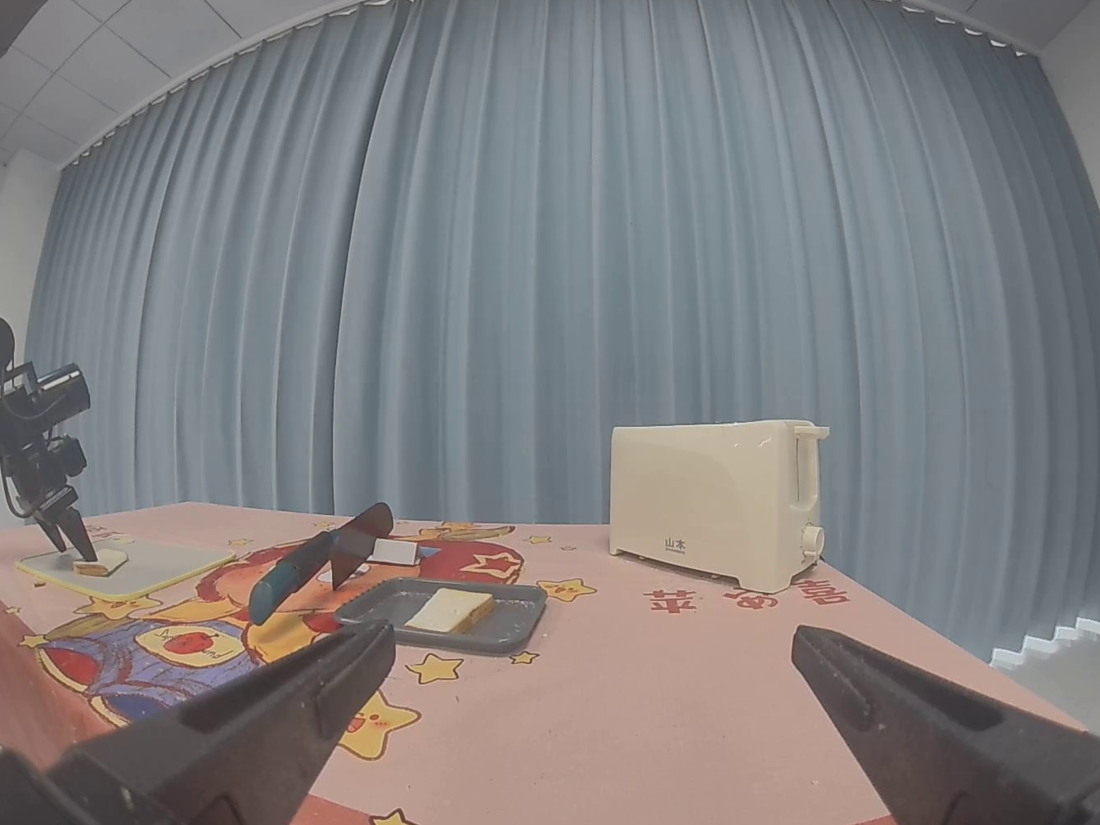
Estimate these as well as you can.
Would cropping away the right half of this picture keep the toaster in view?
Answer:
No
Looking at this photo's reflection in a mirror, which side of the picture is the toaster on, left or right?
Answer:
Left
